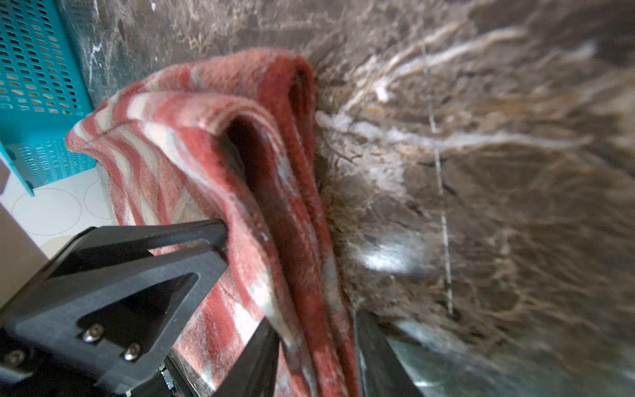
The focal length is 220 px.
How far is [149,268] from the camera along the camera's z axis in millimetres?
107

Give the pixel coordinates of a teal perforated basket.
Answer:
(34, 69)

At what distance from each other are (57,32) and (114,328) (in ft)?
1.663

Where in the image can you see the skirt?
(206,137)

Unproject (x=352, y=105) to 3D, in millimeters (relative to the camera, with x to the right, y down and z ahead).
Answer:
(12, -29, 77)

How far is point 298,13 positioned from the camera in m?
0.082

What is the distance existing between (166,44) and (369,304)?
0.656 ft

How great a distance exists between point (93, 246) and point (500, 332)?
7.32 inches

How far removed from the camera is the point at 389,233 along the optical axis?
0.079 metres

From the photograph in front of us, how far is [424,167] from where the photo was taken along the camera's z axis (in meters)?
0.067

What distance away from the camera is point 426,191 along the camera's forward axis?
0.068m

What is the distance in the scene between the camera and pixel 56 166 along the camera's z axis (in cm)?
40.0

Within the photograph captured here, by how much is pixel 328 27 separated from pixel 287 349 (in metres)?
0.110

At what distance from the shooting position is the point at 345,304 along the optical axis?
0.100 metres

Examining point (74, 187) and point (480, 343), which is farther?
point (74, 187)

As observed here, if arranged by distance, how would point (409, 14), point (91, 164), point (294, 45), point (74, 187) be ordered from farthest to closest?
1. point (74, 187)
2. point (91, 164)
3. point (294, 45)
4. point (409, 14)

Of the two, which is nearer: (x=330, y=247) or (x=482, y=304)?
(x=482, y=304)

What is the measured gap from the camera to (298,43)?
85 millimetres

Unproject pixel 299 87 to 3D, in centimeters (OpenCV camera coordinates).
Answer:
(-0.6, -3.7, 8.0)
